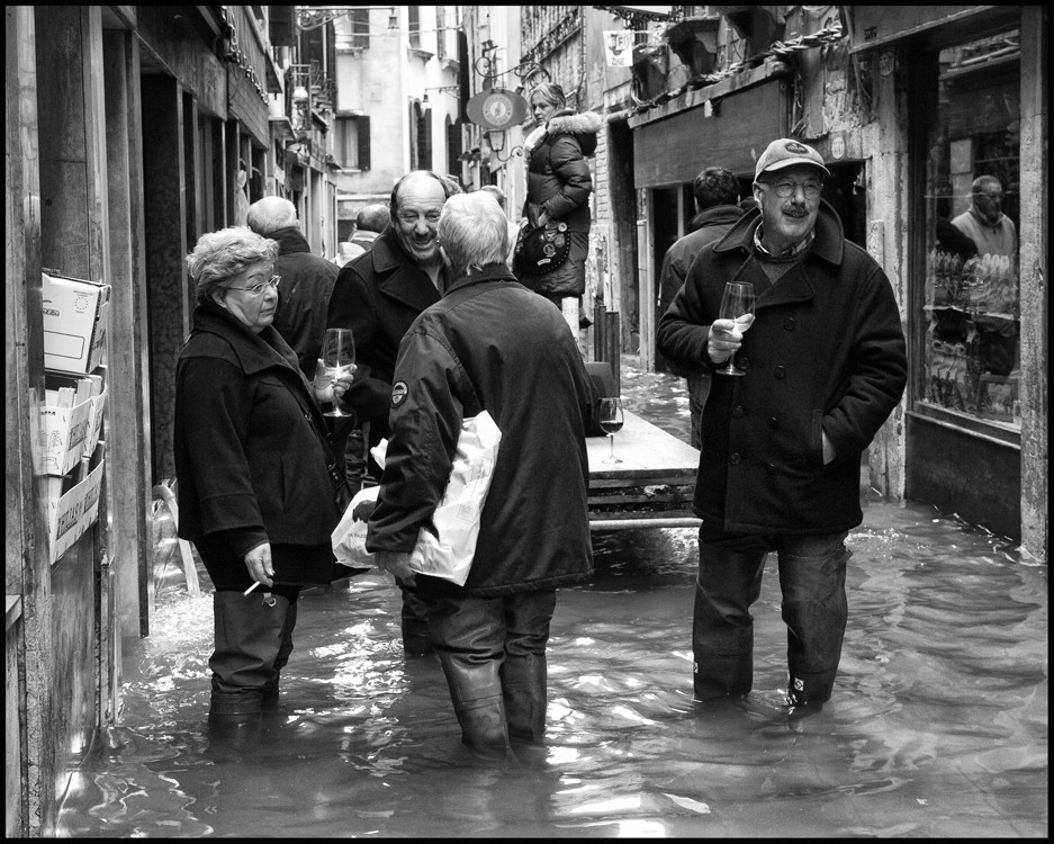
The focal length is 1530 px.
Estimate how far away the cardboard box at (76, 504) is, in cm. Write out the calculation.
Opposite edges: (101, 457), (52, 565)
Real size ≈ 33.9 cm
Size in the image = √((101 − 52)² + (565 − 457)²) = 119 px
Distance from the camera = focal length × real size ÷ size in the image = 1530 × 33.9 ÷ 119 = 435.9 cm
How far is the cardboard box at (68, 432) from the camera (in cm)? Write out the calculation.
Opposite edges: (91, 398), (44, 472)
Real size ≈ 23.0 cm
Size in the image = √((91 − 44)² + (472 − 398)²) = 88 px
Distance from the camera = focal length × real size ÷ size in the image = 1530 × 23.0 ÷ 88 = 399.9 cm
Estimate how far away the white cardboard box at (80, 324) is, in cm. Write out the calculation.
Opposite edges: (74, 277), (74, 375)
Real size ≈ 27.8 cm
Size in the image = 375 − 277 = 98 px
Distance from the camera = focal length × real size ÷ size in the image = 1530 × 27.8 ÷ 98 = 434.0 cm
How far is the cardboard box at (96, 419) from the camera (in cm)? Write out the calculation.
Opposite edges: (101, 392), (88, 459)
Real size ≈ 20.3 cm
Size in the image = √((101 − 88)² + (459 − 392)²) = 68 px
Distance from the camera = focal length × real size ÷ size in the image = 1530 × 20.3 ÷ 68 = 456.8 cm
